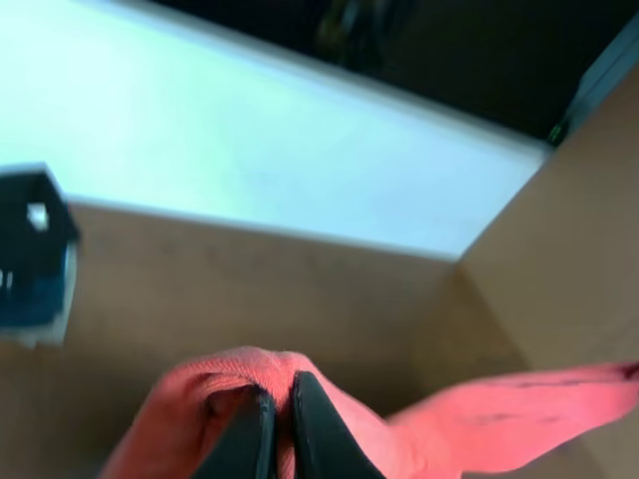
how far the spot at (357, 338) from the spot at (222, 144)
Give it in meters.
I get 0.470m.

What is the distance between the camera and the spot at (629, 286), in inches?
Somewhere near 37.0in.

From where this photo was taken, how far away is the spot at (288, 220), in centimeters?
About 100.4cm.

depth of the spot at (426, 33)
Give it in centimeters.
Maybe 90.5cm.

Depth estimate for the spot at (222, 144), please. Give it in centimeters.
81.8cm from the camera.

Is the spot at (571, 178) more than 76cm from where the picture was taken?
Yes

